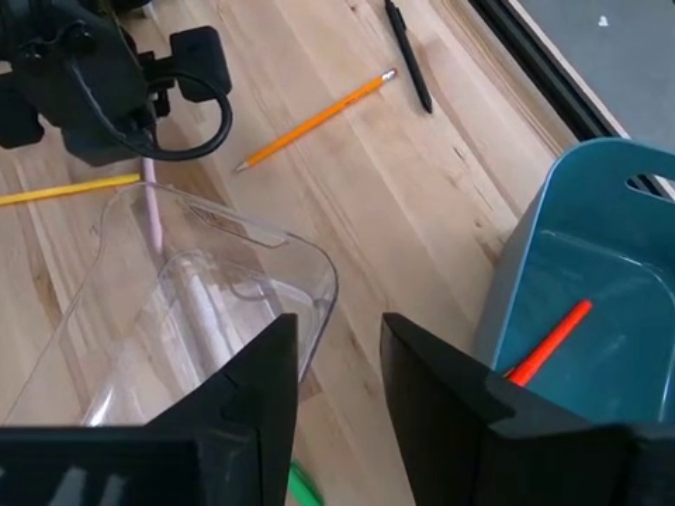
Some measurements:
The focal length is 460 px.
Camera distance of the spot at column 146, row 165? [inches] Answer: 16.7
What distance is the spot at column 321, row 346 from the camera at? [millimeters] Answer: 383
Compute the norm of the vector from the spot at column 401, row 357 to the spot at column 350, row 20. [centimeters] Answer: 48.2
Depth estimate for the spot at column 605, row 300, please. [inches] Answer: 16.0
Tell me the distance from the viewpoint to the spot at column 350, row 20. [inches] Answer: 19.3
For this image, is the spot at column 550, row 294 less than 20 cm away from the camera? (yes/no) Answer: no
